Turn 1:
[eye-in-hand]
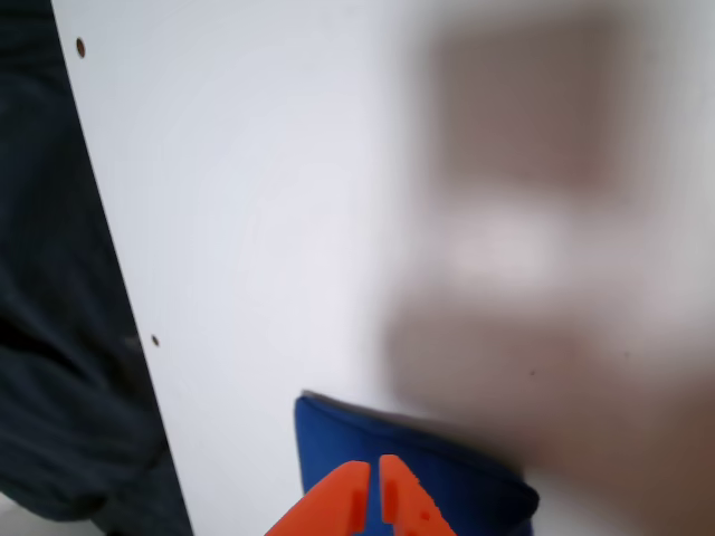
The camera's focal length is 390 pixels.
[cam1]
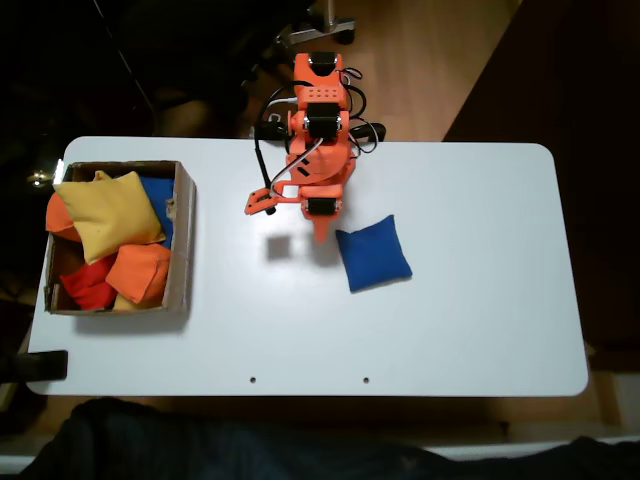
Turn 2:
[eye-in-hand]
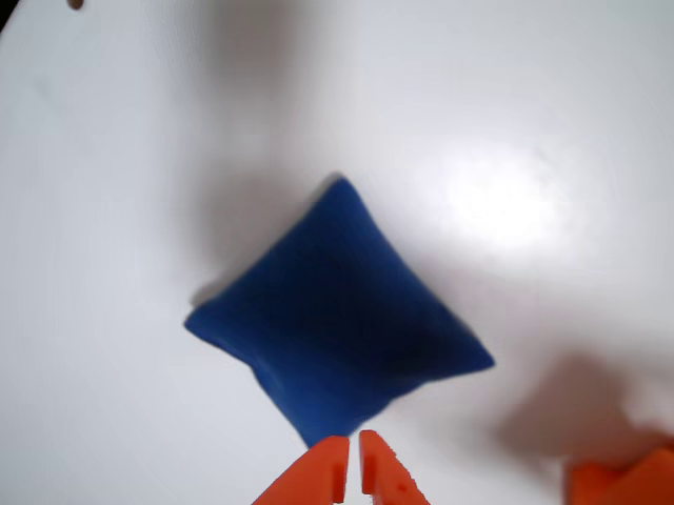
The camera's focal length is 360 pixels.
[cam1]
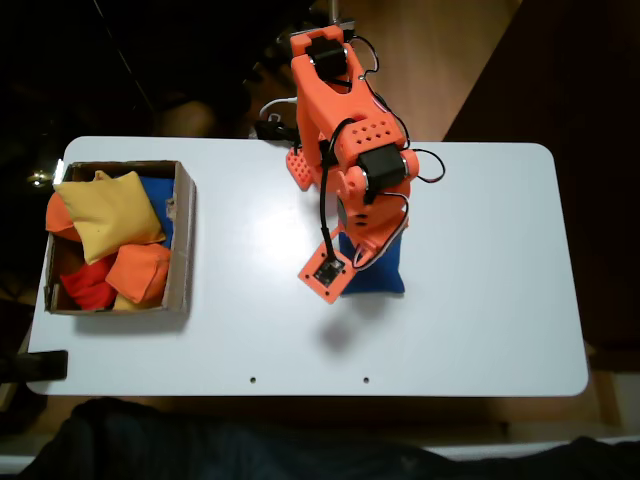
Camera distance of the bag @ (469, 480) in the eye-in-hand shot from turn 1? about 128 millimetres
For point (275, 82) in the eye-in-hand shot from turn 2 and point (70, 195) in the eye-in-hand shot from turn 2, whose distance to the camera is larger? point (70, 195) in the eye-in-hand shot from turn 2
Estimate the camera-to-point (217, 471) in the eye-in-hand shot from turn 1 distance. about 261 millimetres
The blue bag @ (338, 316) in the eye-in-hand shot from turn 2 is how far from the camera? about 154 millimetres
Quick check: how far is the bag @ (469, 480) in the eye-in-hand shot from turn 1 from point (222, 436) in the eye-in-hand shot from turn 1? about 165 millimetres
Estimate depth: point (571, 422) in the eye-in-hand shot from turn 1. about 115 millimetres
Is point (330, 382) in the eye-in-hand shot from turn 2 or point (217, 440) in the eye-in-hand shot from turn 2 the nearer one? point (330, 382) in the eye-in-hand shot from turn 2
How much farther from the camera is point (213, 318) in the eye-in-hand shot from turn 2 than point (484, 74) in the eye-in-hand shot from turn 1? 78 millimetres
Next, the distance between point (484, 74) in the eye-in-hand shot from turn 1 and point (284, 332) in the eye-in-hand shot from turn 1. about 124 millimetres
